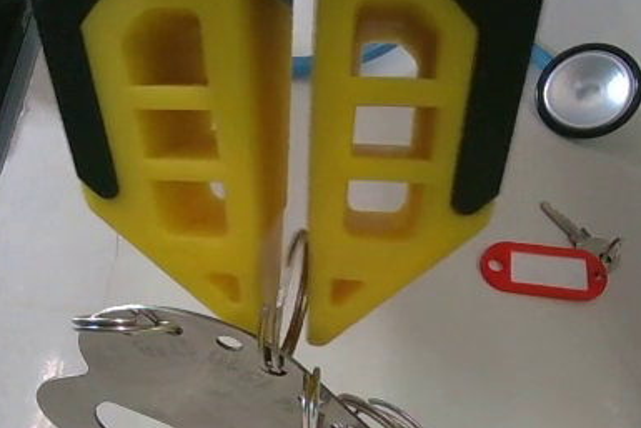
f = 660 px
[request] what length is the red tag
[reply] 5 centimeters.
